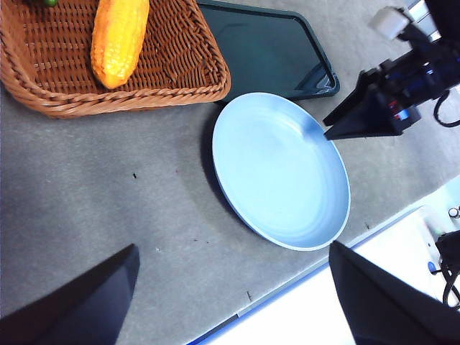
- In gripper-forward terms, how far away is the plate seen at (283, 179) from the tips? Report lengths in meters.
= 0.272
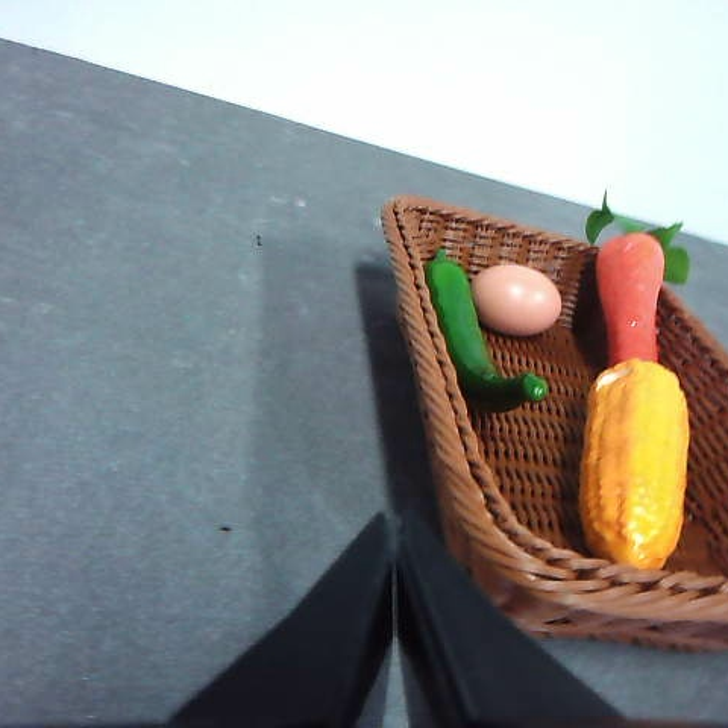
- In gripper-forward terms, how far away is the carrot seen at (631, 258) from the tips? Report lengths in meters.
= 0.324
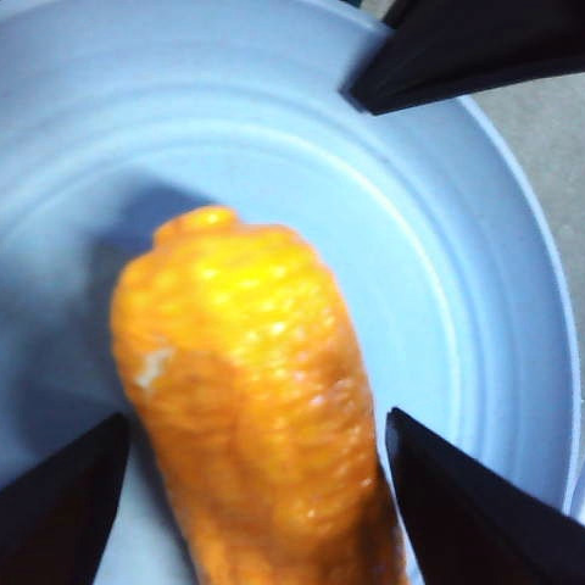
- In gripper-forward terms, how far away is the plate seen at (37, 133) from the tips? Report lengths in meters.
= 0.022
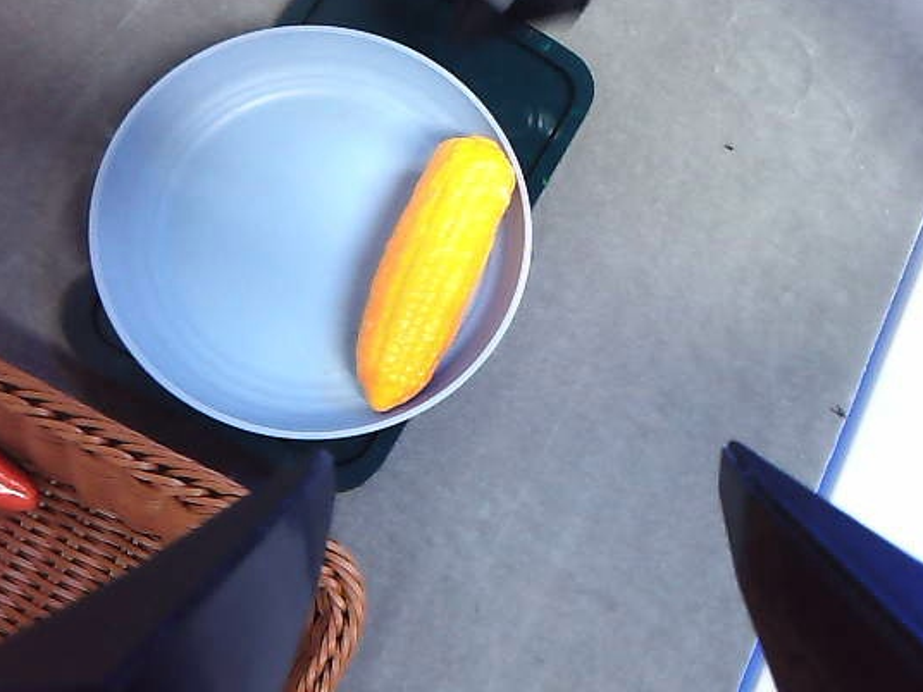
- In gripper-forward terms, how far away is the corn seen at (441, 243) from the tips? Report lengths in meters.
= 0.248
